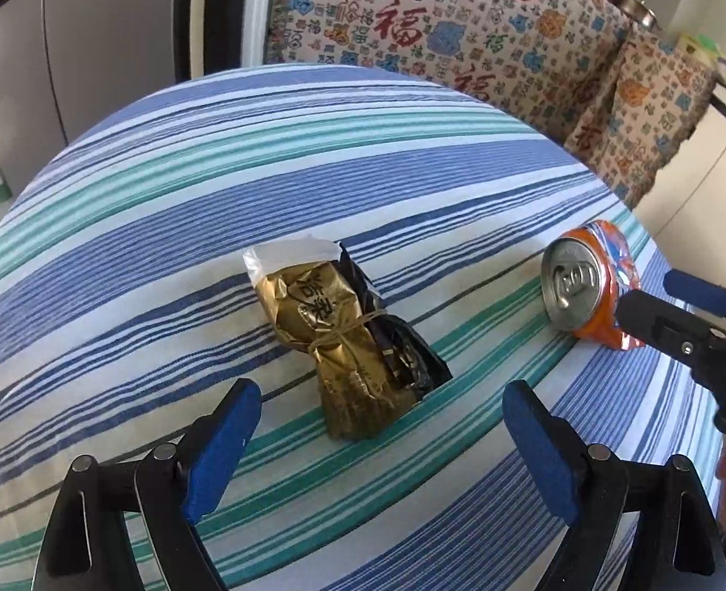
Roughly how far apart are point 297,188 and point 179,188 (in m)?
0.083

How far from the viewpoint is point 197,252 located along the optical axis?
0.165 m

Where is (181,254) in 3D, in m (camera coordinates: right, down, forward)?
(-0.101, -0.022, 0.163)

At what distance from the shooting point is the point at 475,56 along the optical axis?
2.187ft

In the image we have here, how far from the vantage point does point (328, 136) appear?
251mm

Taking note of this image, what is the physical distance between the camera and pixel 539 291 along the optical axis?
196mm

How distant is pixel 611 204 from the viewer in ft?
1.046

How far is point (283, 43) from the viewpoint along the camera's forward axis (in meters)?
0.620

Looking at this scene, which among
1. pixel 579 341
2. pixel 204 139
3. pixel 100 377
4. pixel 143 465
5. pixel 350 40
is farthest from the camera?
pixel 350 40

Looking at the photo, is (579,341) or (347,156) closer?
(579,341)

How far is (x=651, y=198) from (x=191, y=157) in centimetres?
106.8

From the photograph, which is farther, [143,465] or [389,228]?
[389,228]

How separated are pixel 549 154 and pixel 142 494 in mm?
467

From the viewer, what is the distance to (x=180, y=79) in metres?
0.624

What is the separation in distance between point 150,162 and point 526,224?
30.1 centimetres

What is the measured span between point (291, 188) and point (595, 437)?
0.248 metres

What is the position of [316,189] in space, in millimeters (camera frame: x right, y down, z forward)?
(-31, -70, 210)

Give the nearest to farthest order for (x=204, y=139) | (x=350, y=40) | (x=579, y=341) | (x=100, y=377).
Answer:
(x=100, y=377) → (x=579, y=341) → (x=204, y=139) → (x=350, y=40)

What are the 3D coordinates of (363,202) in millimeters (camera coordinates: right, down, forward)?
(0, -61, 210)

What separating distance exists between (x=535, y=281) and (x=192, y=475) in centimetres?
21.5

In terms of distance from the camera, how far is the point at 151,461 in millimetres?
67

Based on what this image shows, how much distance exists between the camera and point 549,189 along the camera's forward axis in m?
0.284
